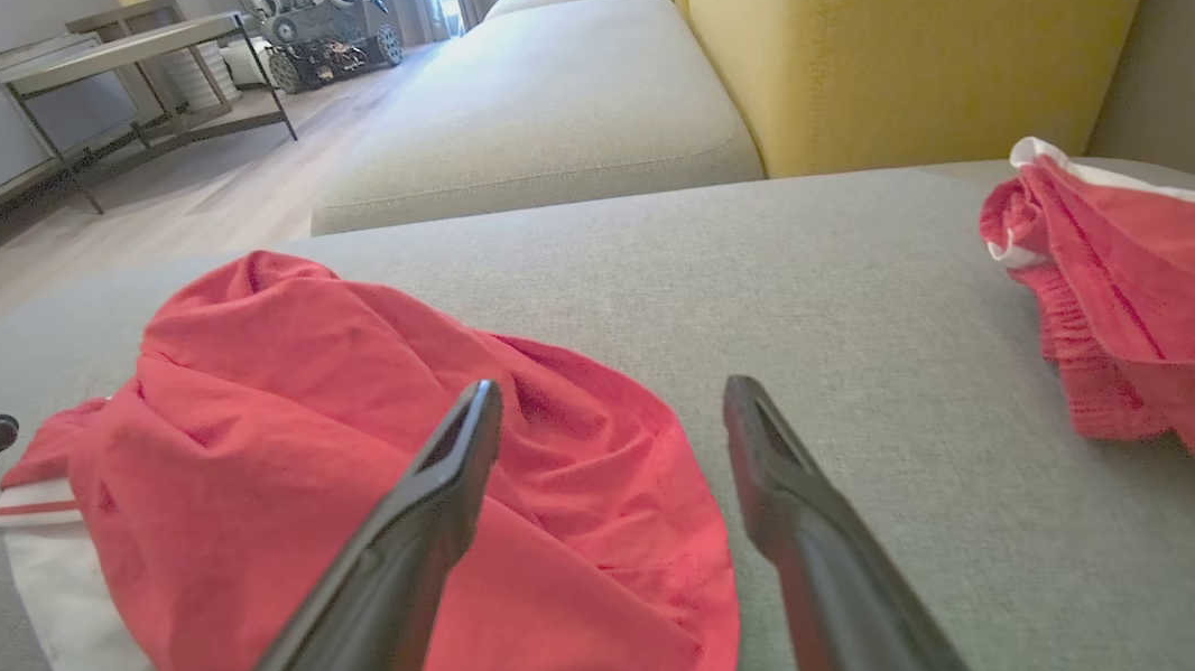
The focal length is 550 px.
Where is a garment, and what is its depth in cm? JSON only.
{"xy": [358, 443], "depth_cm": 18.0}
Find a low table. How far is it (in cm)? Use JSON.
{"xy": [111, 50], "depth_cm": 166.9}
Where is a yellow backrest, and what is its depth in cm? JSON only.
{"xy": [896, 28], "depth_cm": 47.8}
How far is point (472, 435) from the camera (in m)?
0.091
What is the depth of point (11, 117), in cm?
188.2
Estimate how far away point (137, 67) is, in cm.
238.7
